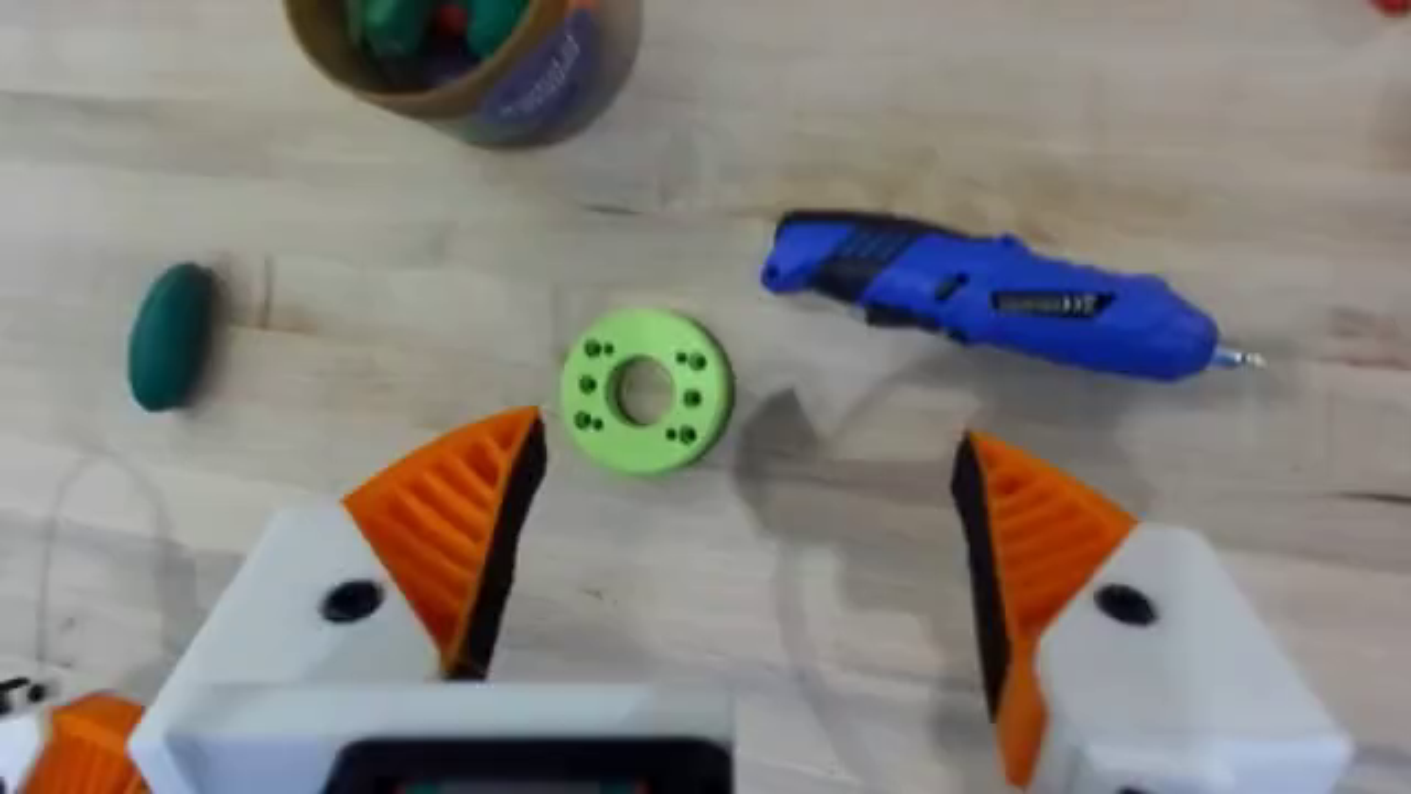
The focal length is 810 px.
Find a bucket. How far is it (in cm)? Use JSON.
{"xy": [508, 102], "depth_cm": 39.3}
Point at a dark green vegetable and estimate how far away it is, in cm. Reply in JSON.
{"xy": [168, 345], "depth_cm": 47.6}
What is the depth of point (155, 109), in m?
0.520
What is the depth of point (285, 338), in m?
0.491
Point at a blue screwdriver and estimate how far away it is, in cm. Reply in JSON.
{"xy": [933, 279], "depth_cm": 37.2}
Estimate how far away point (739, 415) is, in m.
0.428
